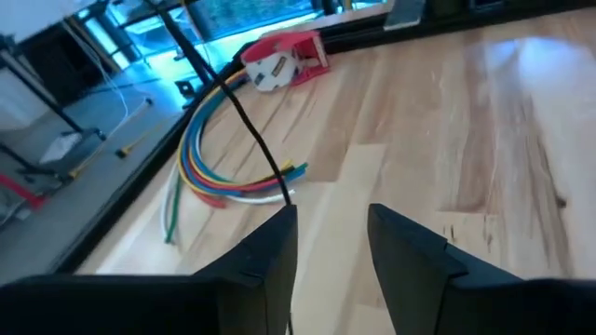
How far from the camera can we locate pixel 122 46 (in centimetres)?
400.3

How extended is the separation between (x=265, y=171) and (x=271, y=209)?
6.0 centimetres

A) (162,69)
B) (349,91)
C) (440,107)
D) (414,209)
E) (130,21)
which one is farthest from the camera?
(162,69)

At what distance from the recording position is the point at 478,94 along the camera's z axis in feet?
1.003

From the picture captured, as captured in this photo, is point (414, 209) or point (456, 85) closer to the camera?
point (414, 209)

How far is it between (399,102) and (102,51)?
469.5cm

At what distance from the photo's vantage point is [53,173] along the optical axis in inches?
99.07

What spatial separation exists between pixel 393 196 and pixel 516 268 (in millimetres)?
98

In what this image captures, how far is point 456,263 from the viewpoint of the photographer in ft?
0.204

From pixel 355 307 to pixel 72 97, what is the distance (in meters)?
4.723

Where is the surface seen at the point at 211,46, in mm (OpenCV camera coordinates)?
(-1015, -1412, 3426)

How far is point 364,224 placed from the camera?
247 mm

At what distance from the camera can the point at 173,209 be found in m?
0.348

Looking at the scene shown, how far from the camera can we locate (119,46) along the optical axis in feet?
13.155

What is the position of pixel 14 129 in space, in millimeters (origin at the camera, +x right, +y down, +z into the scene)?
(-3356, -476, 3493)

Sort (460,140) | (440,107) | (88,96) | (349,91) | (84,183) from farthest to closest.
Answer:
(88,96)
(84,183)
(349,91)
(440,107)
(460,140)

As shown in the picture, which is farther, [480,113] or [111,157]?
[111,157]

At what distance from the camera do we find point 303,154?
1.119ft

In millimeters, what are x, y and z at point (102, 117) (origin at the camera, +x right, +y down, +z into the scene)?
(-2197, -586, 3314)

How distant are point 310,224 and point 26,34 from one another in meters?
4.433

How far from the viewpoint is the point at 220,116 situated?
480 millimetres

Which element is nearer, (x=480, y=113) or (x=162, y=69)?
(x=480, y=113)

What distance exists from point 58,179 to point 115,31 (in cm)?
234.3
